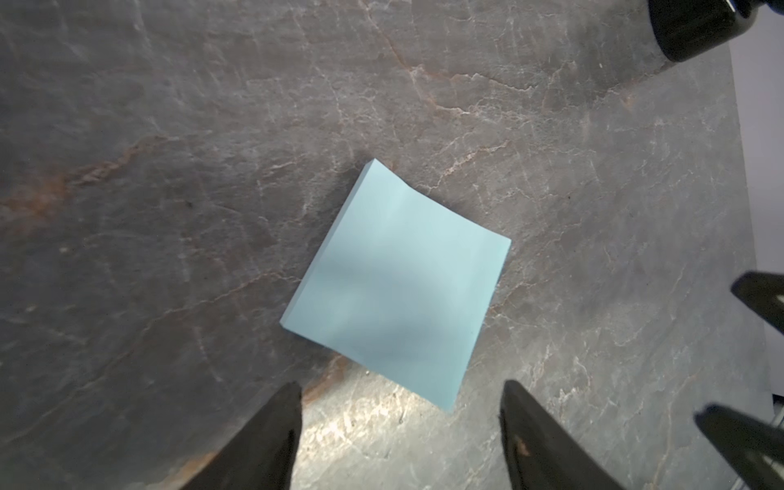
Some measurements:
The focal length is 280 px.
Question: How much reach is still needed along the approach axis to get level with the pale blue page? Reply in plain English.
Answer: Approximately 41 mm.

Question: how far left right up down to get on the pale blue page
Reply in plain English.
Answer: Just 1 mm to the left and 9 mm up.

